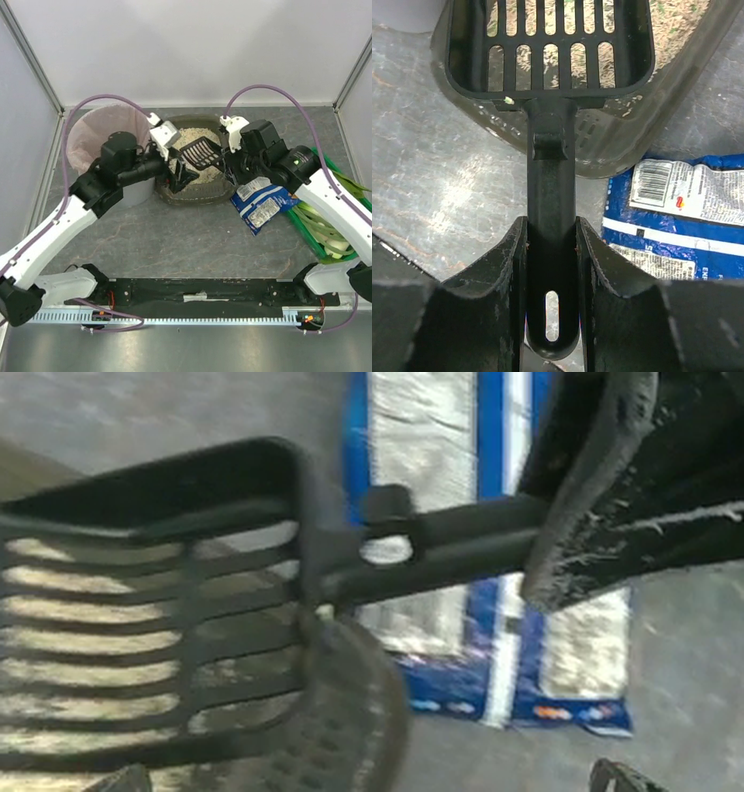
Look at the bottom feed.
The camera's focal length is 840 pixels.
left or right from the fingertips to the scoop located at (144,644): left
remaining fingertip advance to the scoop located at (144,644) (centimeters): 8.9
